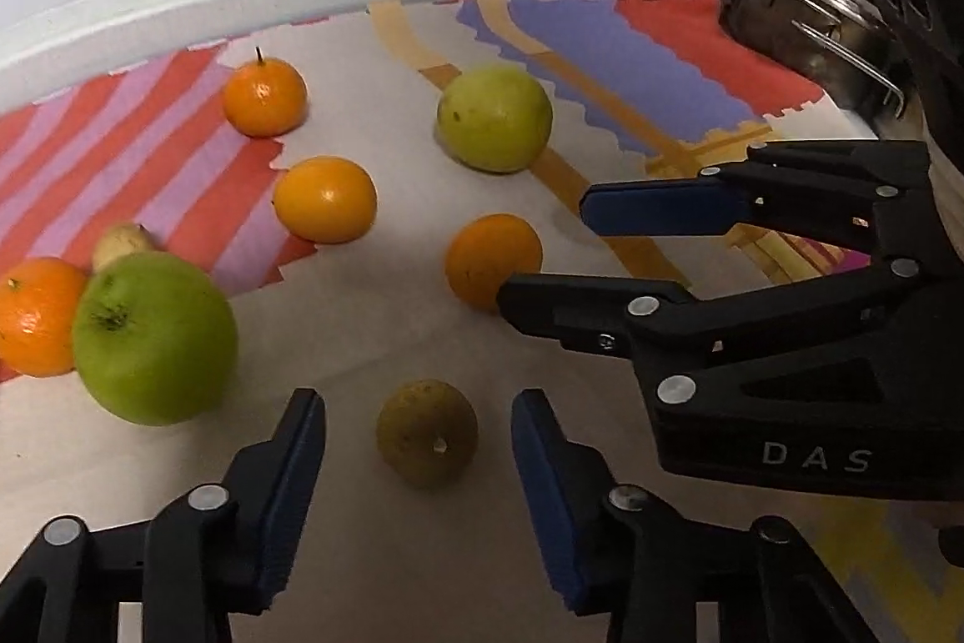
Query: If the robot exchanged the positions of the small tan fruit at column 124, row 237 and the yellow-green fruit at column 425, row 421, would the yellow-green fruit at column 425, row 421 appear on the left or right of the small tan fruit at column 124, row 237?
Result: Left.
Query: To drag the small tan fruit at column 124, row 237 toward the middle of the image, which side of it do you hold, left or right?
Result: Right.
